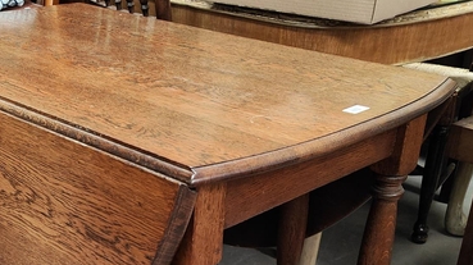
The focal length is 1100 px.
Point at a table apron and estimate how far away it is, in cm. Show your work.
Location: (301, 178)
Edges: (226, 208), (395, 140)
Span in the image = √((395 − 226)² + (208 − 140)²) = 182 px
True span ≈ 33.3 cm
Distance = focal length × true span / span in the image = 1100 × 33.3 / 182 = 201.3 cm
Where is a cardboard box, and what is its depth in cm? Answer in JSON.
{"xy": [331, 5], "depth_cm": 285.1}
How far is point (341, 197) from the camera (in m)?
2.526
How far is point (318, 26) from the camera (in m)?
2.889
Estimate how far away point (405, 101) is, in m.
2.119
